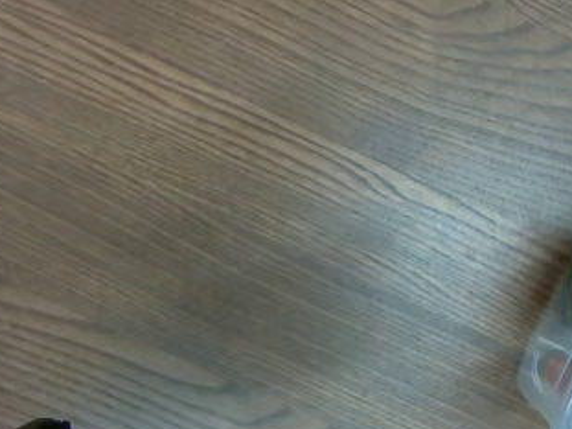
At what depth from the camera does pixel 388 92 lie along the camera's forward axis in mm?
368

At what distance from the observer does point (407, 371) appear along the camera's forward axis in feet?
1.20

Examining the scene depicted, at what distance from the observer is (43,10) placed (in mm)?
381

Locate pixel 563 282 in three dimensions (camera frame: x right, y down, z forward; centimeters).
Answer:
(17.7, 4.3, 36.1)

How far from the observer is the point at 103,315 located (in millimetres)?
376

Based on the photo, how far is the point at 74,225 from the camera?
0.38 m

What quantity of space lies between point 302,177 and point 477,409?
0.18 m

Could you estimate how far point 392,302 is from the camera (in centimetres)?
36.6

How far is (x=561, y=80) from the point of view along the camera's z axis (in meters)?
0.36

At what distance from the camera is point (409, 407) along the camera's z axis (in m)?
0.36

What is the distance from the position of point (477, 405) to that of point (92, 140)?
288 millimetres

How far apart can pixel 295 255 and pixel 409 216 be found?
0.07 m

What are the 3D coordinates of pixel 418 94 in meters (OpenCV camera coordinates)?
(0.083, -0.074, 0.367)

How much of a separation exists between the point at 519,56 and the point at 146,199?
24.7cm

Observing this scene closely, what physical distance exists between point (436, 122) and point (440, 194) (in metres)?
0.04

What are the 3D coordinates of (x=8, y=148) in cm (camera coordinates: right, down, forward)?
(-16.4, -3.9, 38.1)

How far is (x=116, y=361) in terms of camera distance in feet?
1.23

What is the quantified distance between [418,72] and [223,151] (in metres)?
0.13
